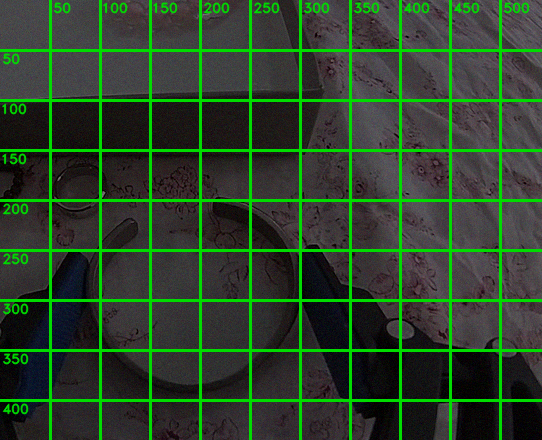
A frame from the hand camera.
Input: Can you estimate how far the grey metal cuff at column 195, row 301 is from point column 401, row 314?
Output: about 7 centimetres
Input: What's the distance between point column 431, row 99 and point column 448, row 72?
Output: about 3 centimetres
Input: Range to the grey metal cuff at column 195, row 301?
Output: about 12 centimetres
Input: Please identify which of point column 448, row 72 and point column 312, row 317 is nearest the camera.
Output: point column 312, row 317
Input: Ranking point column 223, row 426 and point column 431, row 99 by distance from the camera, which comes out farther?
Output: point column 431, row 99
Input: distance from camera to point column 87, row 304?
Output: about 11 centimetres
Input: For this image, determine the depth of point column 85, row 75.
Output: about 16 centimetres
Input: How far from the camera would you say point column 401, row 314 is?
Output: about 13 centimetres
